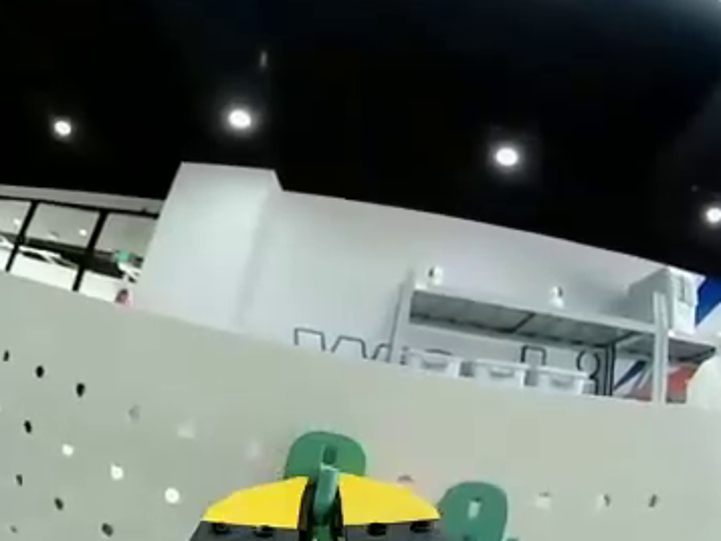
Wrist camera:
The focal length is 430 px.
line length the white pegboard at (31, 447) to the green hook at (324, 463): 0.13 m.
line length the point at (336, 1) to the point at (457, 257): 1.75 m.
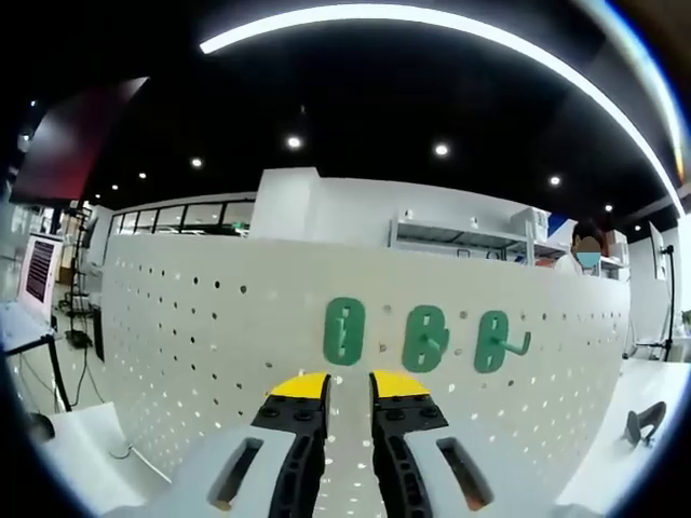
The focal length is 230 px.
line length the white upright pegboard at (194, 324) to the point at (168, 317): 0.04 m.
line length the point at (403, 86) to the point at (528, 257): 2.10 m.
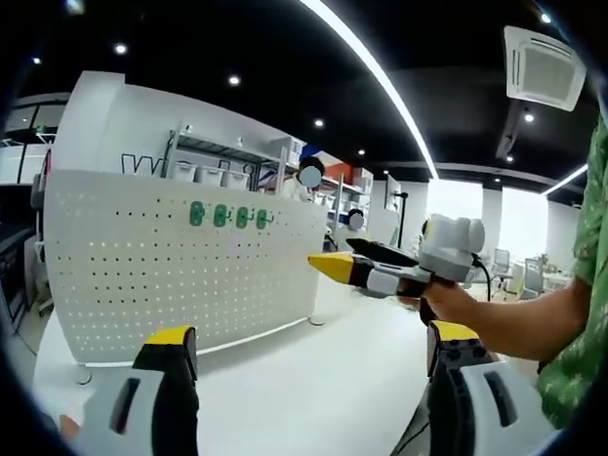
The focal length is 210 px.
line length the white perforated mounting plate at (177, 274) to the point at (457, 343): 0.41 m.
line length the point at (408, 221) to the white table at (313, 393): 5.54 m.
